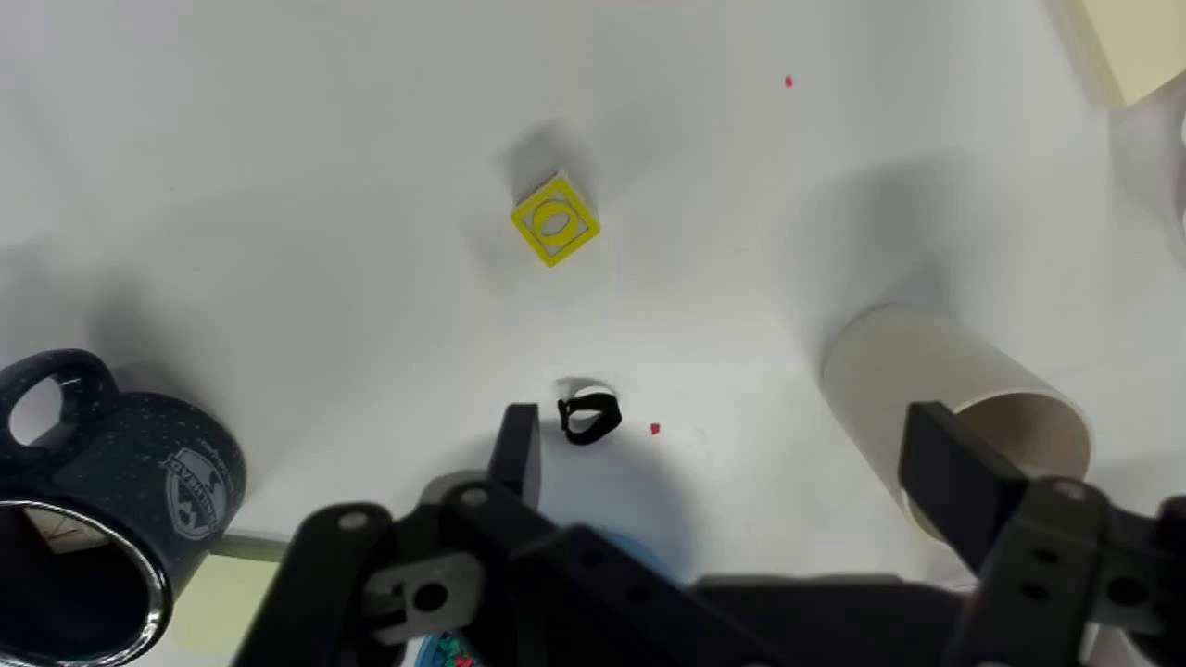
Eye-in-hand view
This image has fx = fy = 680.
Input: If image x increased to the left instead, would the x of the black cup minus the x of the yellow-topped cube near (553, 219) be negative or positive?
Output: positive
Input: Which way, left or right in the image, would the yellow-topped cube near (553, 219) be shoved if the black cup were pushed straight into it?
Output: right
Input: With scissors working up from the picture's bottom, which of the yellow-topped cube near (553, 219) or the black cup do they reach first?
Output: the black cup
